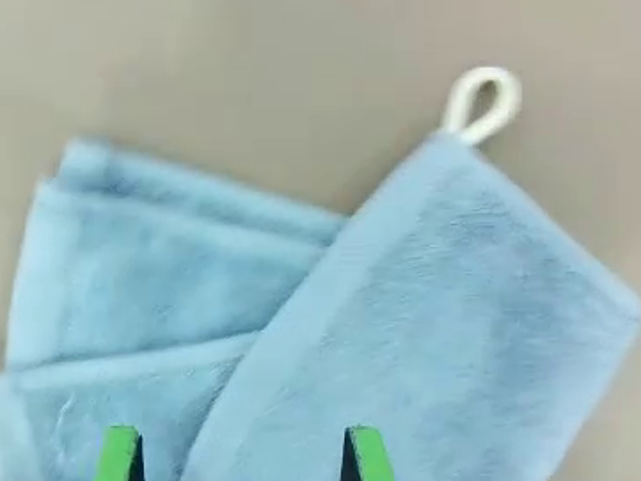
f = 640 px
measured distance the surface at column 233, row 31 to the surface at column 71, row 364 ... 0.136 meters
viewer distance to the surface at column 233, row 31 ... 0.214 meters
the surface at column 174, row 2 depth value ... 0.210 meters
